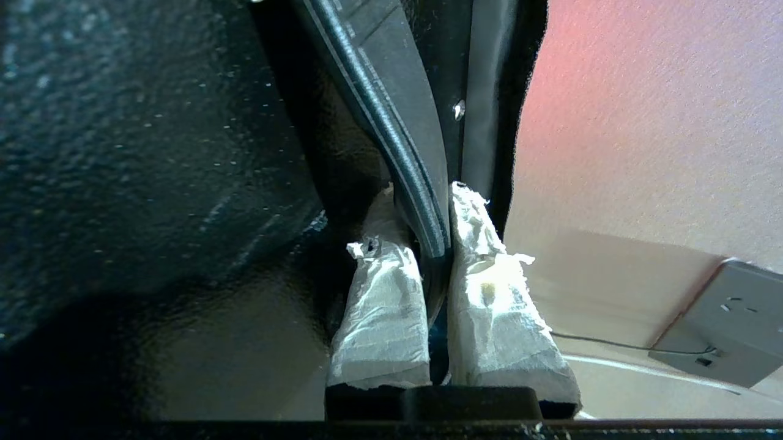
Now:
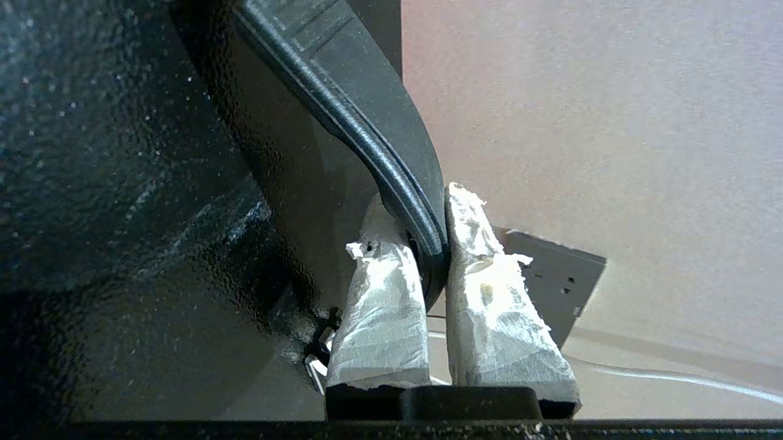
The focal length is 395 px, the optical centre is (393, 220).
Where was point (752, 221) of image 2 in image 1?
out of view
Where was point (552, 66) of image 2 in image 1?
out of view
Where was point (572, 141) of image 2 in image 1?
out of view
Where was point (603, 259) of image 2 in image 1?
out of view
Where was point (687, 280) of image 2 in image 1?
out of view
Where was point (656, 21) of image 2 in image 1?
out of view
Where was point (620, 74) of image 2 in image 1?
out of view
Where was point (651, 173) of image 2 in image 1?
out of view
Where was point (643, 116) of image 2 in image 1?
out of view
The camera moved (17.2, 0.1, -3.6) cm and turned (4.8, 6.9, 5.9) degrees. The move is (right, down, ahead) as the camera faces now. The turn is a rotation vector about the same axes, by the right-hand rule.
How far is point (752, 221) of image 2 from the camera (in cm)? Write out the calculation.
Same point in image 1: out of view, so can't triangulate
Depth ≈ 27.7 cm
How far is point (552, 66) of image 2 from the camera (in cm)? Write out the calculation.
Same point in image 1: out of view, so can't triangulate
Depth ≈ 26.9 cm
